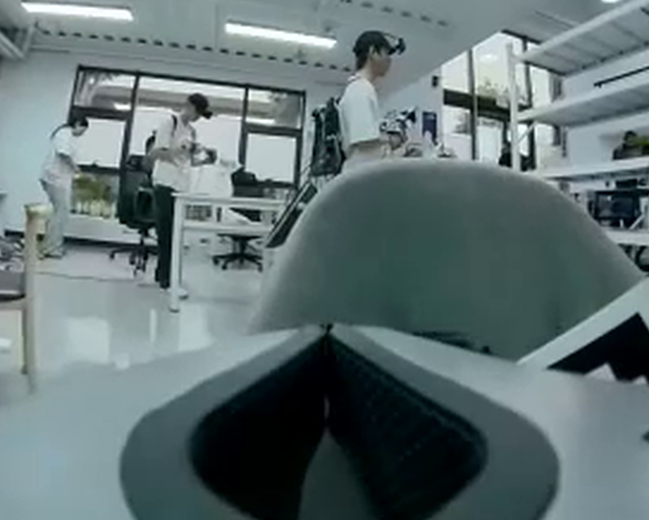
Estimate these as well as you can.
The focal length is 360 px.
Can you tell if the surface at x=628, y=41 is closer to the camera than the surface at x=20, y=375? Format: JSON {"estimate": false}
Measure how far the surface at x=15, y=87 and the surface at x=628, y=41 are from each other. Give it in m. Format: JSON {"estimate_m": 6.61}
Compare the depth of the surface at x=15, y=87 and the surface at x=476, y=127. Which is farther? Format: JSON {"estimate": "surface at x=476, y=127"}
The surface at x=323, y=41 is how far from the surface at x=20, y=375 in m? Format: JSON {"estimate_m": 3.79}
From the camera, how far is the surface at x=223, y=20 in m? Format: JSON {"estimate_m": 3.49}
